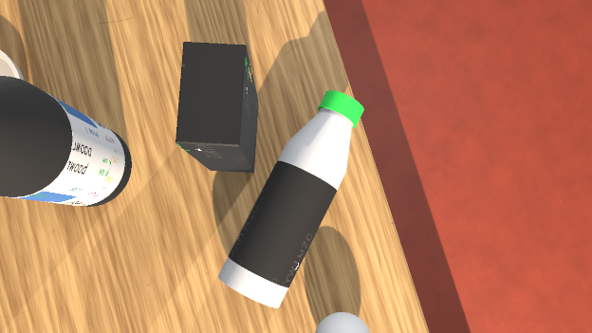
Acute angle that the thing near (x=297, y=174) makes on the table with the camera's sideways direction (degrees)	63
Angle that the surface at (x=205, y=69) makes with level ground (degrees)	0
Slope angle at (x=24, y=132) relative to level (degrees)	61
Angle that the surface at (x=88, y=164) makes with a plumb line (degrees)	0
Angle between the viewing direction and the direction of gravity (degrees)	8
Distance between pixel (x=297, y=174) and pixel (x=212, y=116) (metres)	0.081
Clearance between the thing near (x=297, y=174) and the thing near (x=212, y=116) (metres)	0.013
